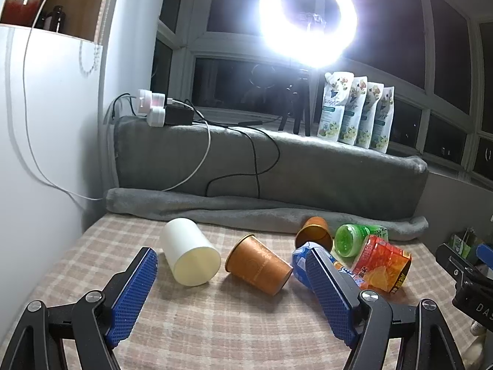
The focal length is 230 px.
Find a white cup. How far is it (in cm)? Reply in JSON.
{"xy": [189, 252], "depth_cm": 28.9}
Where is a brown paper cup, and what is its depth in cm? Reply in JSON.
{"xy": [259, 270], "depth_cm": 30.2}
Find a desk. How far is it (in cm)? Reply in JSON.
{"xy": [221, 343], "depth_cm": 22.7}
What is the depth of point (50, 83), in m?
0.273
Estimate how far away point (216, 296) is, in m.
0.302
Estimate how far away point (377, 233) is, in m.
0.402
